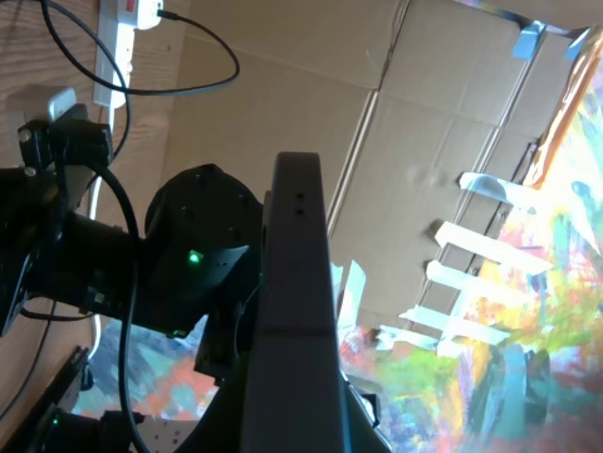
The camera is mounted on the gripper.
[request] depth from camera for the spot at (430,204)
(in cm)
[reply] about 104.0 cm
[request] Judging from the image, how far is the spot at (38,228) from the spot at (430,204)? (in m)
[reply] about 0.947 m
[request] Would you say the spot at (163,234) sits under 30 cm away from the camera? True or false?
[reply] true
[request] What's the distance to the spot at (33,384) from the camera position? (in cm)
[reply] about 51.4 cm
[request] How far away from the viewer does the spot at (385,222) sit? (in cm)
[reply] about 104.9 cm
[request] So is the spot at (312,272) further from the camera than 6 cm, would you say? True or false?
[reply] true
